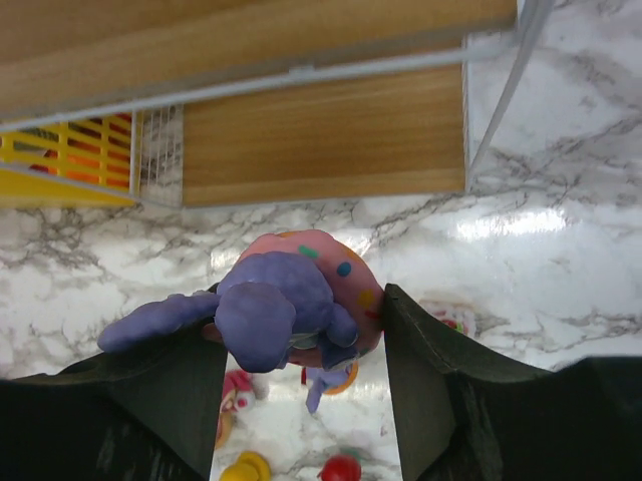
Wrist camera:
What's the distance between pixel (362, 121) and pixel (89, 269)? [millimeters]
368 mm
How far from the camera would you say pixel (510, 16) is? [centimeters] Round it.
12 cm
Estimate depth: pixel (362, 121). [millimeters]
376 mm
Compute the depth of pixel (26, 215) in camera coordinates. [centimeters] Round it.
51 cm
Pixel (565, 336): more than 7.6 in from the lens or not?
Yep
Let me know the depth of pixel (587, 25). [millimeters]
337 mm
